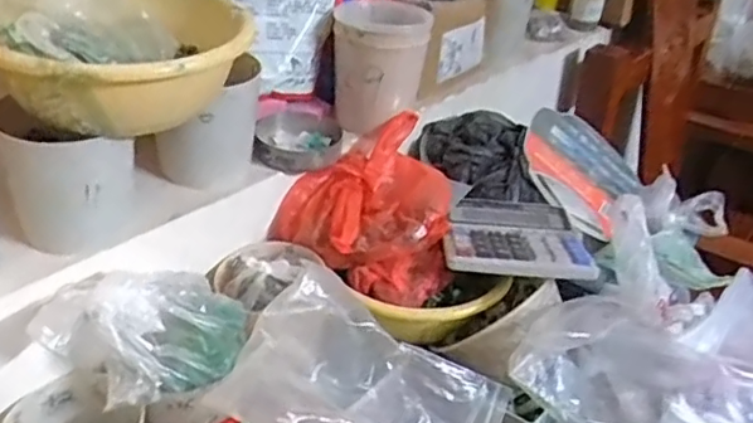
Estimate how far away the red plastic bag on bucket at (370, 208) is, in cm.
83.4
